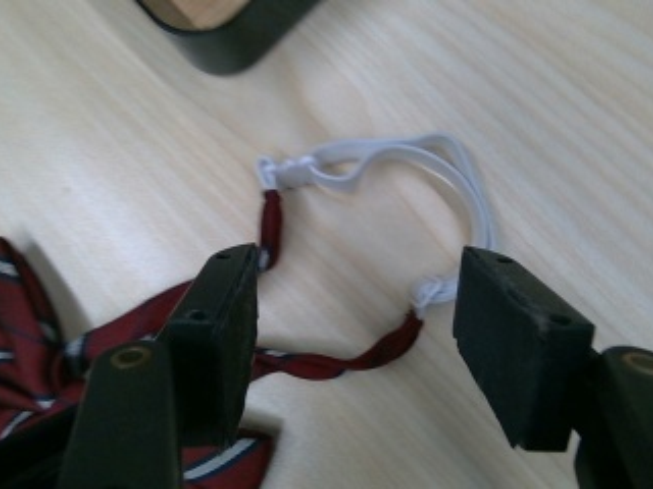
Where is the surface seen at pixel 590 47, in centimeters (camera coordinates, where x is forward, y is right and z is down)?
(15.3, 9.0, -6.7)

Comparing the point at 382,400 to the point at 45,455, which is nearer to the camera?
the point at 45,455

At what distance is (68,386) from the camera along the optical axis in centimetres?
14.5

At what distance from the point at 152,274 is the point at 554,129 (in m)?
0.149

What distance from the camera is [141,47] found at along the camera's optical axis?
0.165 m

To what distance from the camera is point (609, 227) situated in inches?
5.86

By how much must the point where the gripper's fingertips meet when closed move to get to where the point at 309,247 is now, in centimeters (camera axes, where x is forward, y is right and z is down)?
(4.2, -1.2, -0.7)

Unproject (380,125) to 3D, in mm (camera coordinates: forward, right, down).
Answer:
(156, 19, -42)

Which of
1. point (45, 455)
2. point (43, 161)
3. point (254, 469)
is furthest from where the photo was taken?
point (43, 161)

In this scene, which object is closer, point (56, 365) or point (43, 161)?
point (56, 365)

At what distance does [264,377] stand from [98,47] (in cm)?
13.9

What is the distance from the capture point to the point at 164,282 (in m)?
0.157

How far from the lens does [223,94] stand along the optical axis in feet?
0.528

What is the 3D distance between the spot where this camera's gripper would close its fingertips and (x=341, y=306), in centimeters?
4.2

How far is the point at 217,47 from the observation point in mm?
137

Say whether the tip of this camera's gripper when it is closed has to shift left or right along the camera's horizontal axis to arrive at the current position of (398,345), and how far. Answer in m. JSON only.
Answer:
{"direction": "right", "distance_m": 0.019}

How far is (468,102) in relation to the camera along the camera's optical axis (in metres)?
0.154

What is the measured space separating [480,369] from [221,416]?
5.3cm

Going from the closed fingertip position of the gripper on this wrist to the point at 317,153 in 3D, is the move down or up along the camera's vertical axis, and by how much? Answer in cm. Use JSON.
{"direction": "up", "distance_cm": 4.0}

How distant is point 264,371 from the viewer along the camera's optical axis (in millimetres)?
150

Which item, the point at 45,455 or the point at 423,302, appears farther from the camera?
the point at 423,302

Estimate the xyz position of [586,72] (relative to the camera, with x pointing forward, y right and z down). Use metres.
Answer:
(0.153, 0.088, -0.059)

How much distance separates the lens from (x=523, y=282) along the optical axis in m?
0.083

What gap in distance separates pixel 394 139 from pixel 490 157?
0.033m

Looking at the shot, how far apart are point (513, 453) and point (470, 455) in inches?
0.54

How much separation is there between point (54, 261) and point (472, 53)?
16.8cm

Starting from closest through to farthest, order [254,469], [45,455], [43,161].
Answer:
[45,455] → [254,469] → [43,161]
